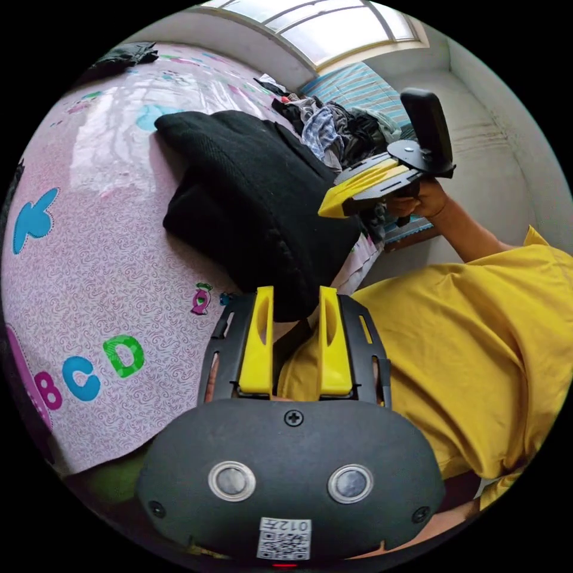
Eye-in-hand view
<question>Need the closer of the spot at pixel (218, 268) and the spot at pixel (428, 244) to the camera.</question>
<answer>spot at pixel (218, 268)</answer>
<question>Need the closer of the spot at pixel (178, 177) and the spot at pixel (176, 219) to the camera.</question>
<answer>spot at pixel (176, 219)</answer>
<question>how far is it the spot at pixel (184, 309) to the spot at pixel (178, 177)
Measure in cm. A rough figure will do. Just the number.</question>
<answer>22</answer>
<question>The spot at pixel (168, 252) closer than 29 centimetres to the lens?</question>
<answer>yes</answer>
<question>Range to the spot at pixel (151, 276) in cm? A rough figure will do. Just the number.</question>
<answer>16</answer>
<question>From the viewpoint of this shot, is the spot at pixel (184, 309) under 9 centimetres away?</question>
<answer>no</answer>
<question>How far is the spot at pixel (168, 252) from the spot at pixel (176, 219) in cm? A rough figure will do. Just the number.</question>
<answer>4</answer>
